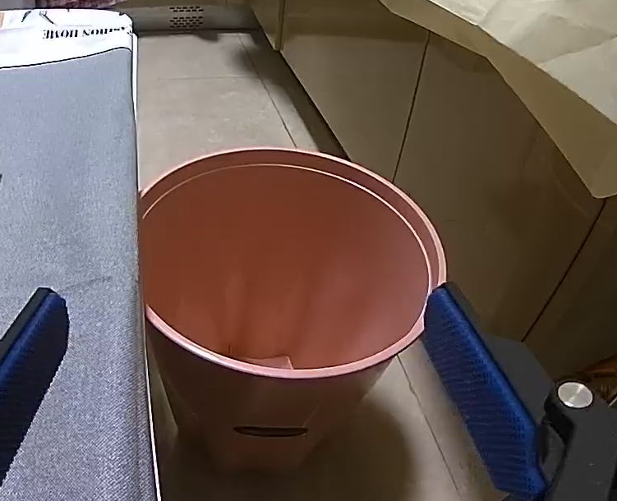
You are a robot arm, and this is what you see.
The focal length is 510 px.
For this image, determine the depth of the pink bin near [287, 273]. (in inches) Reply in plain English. As far as I can tell, the pink bin near [287, 273] is 21.4 inches from the camera.
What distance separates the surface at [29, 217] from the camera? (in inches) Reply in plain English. The surface at [29, 217] is at a depth of 11.7 inches.
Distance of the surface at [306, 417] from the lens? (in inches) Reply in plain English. From where the picture was taken, the surface at [306, 417] is about 14.2 inches away.
